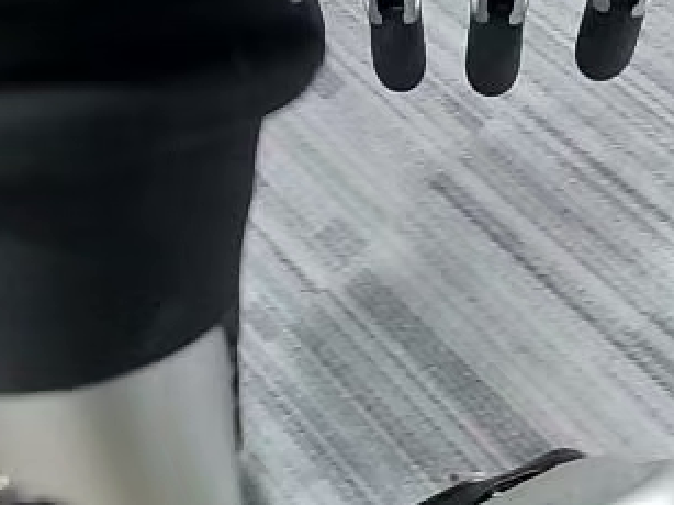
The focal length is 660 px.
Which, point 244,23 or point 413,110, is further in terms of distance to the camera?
point 413,110

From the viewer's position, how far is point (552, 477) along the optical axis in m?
0.285

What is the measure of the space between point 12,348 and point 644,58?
2.030ft

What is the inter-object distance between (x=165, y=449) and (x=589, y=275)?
50.5cm

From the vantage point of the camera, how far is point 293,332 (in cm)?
57.7

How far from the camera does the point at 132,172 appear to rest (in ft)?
0.230

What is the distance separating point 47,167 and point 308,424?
511 millimetres

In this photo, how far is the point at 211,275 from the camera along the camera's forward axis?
0.084 metres

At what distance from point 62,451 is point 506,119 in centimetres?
55.5

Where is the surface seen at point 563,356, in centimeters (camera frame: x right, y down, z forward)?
(18.5, 8.5, 52.9)

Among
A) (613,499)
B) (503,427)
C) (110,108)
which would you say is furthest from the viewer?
(503,427)

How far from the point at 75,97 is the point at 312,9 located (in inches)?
0.97

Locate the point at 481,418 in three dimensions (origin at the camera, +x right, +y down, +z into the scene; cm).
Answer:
(11.7, 13.3, 53.0)

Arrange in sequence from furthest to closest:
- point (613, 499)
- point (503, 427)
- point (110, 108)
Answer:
point (503, 427)
point (613, 499)
point (110, 108)

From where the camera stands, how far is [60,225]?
0.071 metres

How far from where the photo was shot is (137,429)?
8.8cm

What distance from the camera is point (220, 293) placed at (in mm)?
87

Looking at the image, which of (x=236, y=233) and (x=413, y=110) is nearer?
(x=236, y=233)

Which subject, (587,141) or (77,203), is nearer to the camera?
(77,203)

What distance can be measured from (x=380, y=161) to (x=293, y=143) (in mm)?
85

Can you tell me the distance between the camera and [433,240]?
0.574m

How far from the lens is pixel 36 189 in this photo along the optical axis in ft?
0.223

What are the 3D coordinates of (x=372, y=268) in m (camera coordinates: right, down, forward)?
(0.031, 0.014, 0.577)
